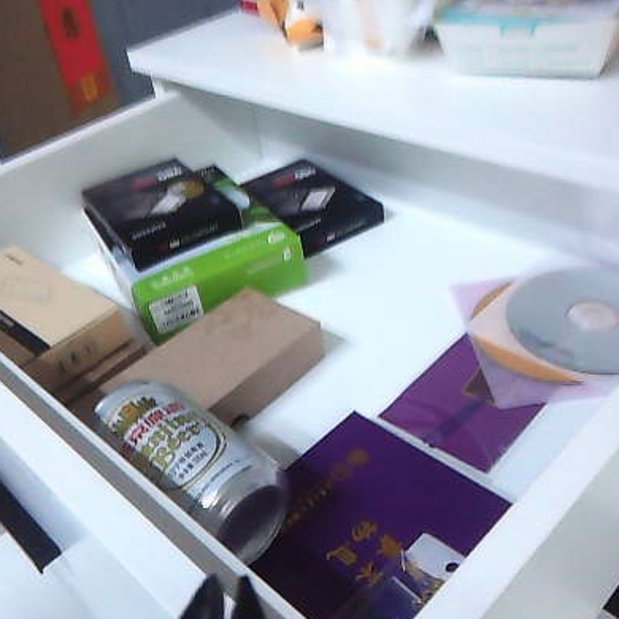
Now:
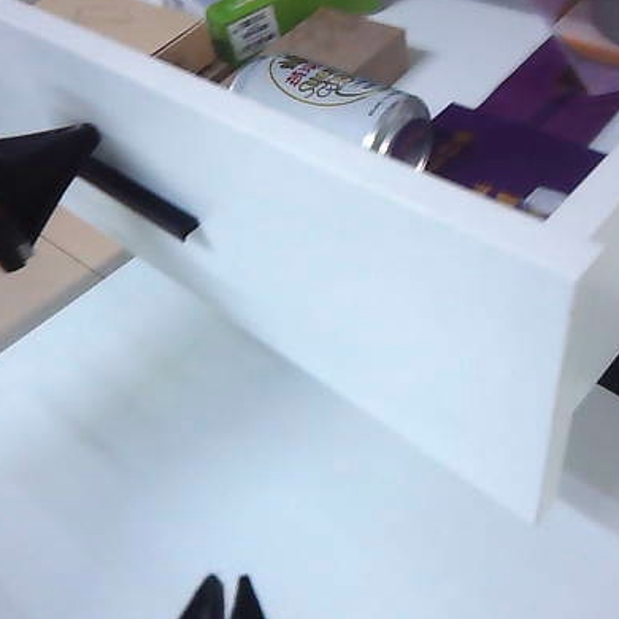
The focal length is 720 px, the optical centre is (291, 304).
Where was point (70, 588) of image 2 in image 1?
out of view
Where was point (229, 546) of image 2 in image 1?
out of view
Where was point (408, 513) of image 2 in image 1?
out of view
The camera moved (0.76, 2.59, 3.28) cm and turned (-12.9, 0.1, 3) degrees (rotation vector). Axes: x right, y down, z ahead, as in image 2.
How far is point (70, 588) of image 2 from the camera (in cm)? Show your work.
Match in image 1: out of view, so can't triangulate
Depth by eye ≈ 50.3 cm
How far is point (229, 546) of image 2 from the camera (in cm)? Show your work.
Match in image 1: out of view, so can't triangulate
Depth by eye ≈ 50.3 cm
